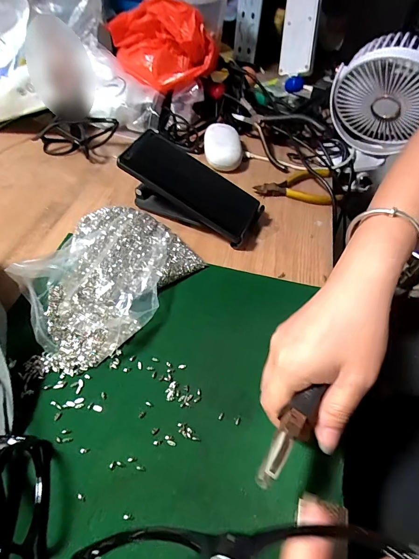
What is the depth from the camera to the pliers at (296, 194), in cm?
47.3
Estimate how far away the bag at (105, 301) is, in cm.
33.3
